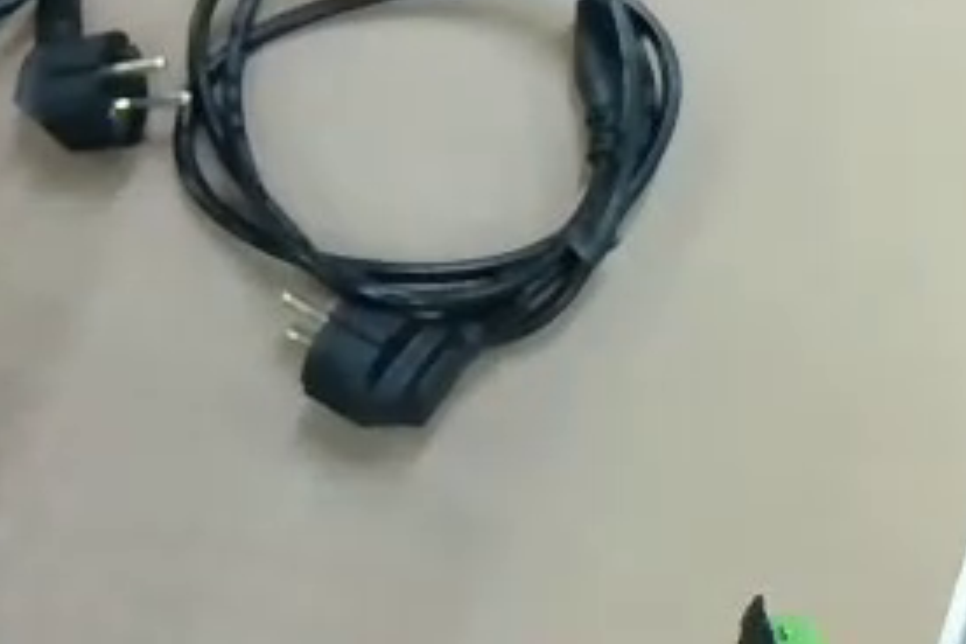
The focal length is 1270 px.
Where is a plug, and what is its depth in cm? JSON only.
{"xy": [383, 365], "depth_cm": 35.9}
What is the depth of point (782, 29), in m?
0.43
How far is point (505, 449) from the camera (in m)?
0.38
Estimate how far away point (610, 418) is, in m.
0.39
